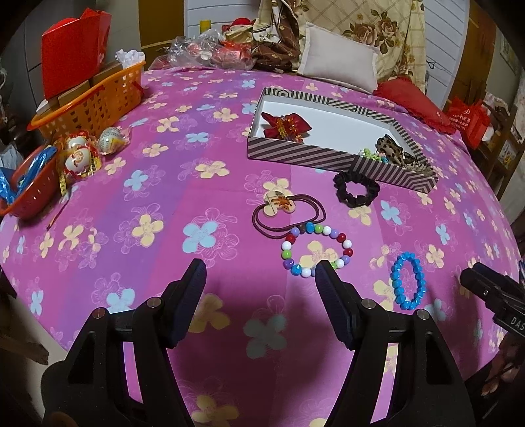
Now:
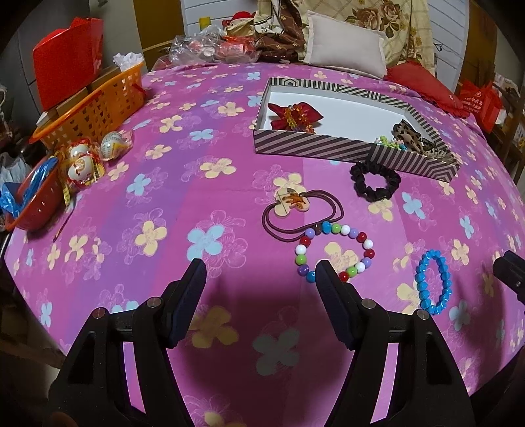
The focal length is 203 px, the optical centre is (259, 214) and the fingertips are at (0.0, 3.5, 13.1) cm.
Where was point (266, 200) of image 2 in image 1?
[256, 201]
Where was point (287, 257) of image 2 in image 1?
[274, 252]
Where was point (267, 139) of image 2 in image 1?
[259, 146]
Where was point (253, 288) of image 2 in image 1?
[244, 278]
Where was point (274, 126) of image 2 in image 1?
[266, 135]
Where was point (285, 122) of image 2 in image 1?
[276, 131]
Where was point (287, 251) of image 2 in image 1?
[274, 247]
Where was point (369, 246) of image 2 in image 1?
[348, 245]
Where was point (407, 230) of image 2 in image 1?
[384, 233]
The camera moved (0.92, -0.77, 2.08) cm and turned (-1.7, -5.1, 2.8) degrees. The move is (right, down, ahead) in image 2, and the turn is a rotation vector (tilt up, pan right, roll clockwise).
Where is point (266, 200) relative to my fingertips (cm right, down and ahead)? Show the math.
Match in image 1: (256, 201)
Lens distortion: small
Without the rotation = (256, 201) rotated by (1.7, 5.1, -2.8) degrees = (273, 195)
Shift in x = 273 - 266 = 7 px, too small to triangulate
Depth ≈ 20.8 cm
Right of the camera = (x - centre x) * depth / focal length = (266 - 259) * 20.8 / 203 = 0.7 cm
Down from the camera = (y - centre y) * depth / focal length = (200 - 214) * 20.8 / 203 = -1.4 cm
From the fingertips = (right, down, depth) - fingertips = (0.7, -1.4, 20.8) - (0.0, 3.5, 13.1) = (0.7, -4.9, 7.7) cm
Is that point where the fingertips would close? no
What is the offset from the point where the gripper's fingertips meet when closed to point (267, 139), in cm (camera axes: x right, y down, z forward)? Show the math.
Match in image 1: (259, 146)
Lens distortion: small
Without the rotation = (259, 146) rotated by (1.7, 5.1, -2.8) degrees = (274, 139)
Shift in x = 274 - 267 = 7 px, too small to triangulate
Depth ≈ 23.1 cm
Right of the camera ≈ 1.0 cm
Down from the camera ≈ -9.1 cm
From the fingertips = (right, down, depth) - fingertips = (1.0, -9.1, 23.1) - (0.0, 3.5, 13.1) = (1.0, -12.6, 10.0) cm
Is that point where the fingertips would close? no
